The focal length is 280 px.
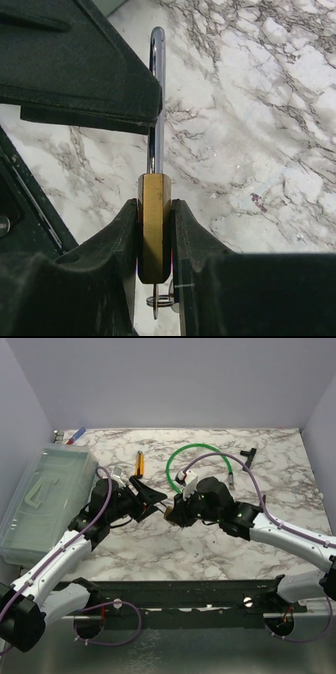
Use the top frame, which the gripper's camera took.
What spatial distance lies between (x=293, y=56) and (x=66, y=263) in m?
0.345

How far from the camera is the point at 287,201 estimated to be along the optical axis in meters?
0.298

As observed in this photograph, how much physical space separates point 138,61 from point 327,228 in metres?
0.280

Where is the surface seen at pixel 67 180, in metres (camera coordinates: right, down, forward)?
(-0.139, 0.018, 0.381)

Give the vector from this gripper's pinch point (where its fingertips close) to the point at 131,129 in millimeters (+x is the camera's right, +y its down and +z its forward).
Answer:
(-17, -43, 10)

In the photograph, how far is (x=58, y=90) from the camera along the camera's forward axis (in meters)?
0.084

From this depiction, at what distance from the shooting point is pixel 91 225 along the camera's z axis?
36.0 cm

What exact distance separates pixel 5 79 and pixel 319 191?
0.302 meters

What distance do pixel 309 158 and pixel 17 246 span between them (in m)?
0.399

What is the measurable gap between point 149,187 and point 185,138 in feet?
0.768

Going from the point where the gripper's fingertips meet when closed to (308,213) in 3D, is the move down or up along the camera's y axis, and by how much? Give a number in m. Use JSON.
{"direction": "down", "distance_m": 0.029}

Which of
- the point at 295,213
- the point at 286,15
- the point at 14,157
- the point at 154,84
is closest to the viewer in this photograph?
the point at 154,84

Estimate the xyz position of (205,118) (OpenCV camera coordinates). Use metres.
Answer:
(0.046, -0.062, 0.340)

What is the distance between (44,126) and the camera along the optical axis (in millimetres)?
409

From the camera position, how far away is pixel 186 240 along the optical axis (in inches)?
3.44

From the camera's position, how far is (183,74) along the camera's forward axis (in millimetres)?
358

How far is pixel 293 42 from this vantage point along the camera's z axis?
1.066ft

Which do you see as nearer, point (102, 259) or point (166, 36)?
point (102, 259)

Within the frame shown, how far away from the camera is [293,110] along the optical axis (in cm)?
31.2

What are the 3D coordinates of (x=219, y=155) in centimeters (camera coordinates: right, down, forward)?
(6.1, -1.5, 32.8)

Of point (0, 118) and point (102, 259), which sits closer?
point (102, 259)

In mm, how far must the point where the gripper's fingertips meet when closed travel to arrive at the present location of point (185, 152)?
196

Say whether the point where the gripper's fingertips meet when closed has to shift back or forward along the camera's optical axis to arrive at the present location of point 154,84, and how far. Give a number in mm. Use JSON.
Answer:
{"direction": "back", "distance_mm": 57}

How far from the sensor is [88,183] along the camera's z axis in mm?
372

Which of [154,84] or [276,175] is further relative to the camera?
[276,175]

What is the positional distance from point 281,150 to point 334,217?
0.089 meters

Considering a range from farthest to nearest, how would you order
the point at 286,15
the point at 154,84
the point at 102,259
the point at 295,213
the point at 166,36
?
the point at 166,36, the point at 286,15, the point at 295,213, the point at 154,84, the point at 102,259
